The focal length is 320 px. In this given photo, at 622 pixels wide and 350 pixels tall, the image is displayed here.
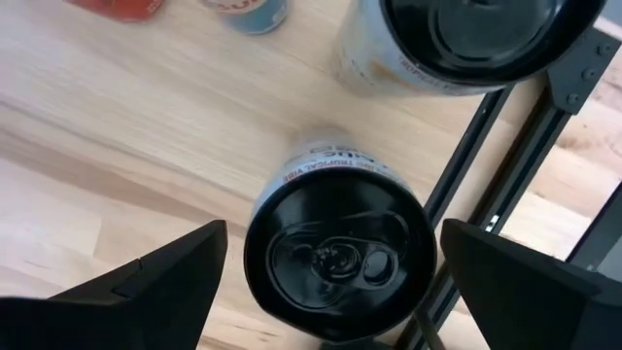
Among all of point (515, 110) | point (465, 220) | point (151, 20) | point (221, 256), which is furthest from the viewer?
point (465, 220)

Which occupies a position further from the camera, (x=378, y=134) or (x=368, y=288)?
(x=378, y=134)

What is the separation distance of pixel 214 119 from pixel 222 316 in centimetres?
21.1

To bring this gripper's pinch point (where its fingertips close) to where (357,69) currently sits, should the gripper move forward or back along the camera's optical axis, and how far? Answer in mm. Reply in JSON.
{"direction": "forward", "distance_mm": 23}

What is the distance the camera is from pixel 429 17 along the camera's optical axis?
0.254 ft

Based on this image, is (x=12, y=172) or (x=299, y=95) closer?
(x=299, y=95)

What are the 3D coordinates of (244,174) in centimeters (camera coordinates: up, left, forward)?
(0.1, 5.1, 24.6)

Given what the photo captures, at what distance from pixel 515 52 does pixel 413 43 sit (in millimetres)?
26

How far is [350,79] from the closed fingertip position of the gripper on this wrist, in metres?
0.098

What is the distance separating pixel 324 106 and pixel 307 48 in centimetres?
4.3

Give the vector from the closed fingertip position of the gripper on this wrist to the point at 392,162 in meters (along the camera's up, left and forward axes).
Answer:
(0.029, -0.053, 0.132)

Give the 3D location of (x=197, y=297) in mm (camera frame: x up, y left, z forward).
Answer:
(-33, 30, 84)

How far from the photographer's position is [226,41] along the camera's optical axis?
224mm

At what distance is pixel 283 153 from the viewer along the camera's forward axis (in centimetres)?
24.1

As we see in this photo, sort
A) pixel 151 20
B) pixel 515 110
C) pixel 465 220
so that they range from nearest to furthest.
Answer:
pixel 151 20
pixel 515 110
pixel 465 220

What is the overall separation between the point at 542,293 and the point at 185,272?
8.2cm

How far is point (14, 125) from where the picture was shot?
0.284 metres

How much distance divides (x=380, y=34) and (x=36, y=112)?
33.4cm

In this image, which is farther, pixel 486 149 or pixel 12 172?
pixel 12 172

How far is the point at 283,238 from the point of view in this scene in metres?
0.103

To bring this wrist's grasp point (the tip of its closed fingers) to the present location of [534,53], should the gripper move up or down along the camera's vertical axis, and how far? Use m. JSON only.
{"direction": "up", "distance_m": 0.049}

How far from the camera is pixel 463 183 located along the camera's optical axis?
28.0 cm

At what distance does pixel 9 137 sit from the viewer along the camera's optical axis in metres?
0.287

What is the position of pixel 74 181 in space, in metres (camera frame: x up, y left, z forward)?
(-0.005, 0.224, 0.295)

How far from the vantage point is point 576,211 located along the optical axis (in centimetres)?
28.7

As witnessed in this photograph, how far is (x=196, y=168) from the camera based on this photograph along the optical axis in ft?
0.807

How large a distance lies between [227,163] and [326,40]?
0.117m
